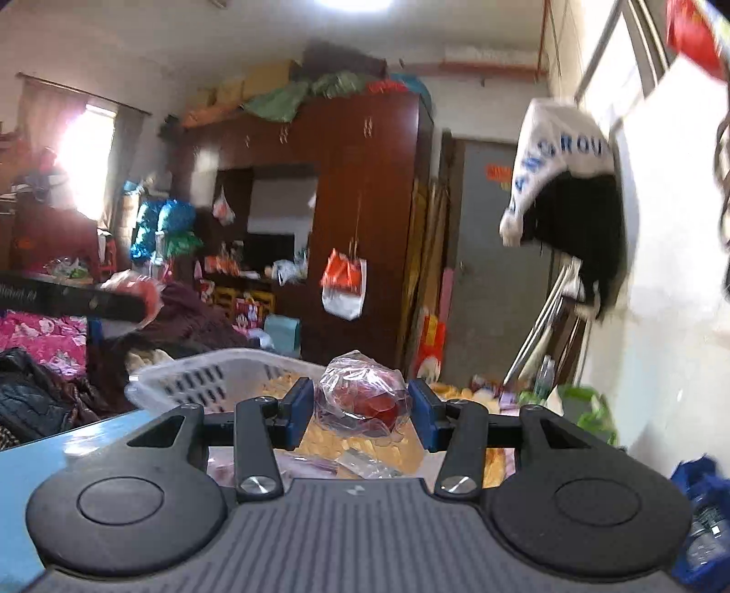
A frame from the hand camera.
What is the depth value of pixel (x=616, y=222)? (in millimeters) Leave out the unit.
949
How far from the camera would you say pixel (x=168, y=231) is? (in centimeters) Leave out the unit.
281.1
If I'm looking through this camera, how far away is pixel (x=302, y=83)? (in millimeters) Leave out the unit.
2551
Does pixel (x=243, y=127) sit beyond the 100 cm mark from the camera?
yes
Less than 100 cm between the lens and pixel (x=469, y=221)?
no
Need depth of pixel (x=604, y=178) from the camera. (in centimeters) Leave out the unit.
97.4
